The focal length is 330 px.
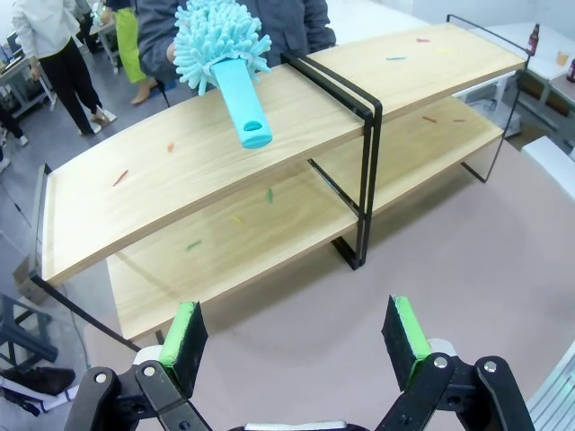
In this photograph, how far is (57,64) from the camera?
1864mm

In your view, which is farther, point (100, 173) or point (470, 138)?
point (470, 138)

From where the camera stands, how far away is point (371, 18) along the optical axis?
4.510 ft

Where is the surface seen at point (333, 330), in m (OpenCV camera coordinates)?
(0.081, 0.195, 0.549)

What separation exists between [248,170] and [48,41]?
2.470 meters

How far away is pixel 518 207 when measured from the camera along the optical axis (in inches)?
25.29

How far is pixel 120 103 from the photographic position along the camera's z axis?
9.505 ft

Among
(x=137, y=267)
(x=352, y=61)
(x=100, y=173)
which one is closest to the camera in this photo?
(x=100, y=173)

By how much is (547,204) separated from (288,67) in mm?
705

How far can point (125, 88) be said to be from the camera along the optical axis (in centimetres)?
309.9

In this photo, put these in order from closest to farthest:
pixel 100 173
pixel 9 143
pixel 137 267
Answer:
pixel 100 173 < pixel 137 267 < pixel 9 143

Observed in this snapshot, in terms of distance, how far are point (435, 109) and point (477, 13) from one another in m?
1.644

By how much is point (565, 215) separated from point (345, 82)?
0.690 m

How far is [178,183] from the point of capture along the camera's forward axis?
325 millimetres

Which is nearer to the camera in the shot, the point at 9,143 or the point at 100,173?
the point at 100,173

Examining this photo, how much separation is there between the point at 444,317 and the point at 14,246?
8.983 feet

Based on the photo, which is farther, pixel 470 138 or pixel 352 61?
pixel 470 138

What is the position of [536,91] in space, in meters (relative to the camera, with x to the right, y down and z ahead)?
(2.109, -1.095, 2.028)

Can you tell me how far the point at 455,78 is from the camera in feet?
1.289

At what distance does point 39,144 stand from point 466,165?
3802 millimetres

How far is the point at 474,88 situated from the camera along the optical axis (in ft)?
3.284

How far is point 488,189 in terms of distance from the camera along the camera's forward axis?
68.5 centimetres

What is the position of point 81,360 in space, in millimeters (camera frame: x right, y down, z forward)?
(-1035, 703, 1301)
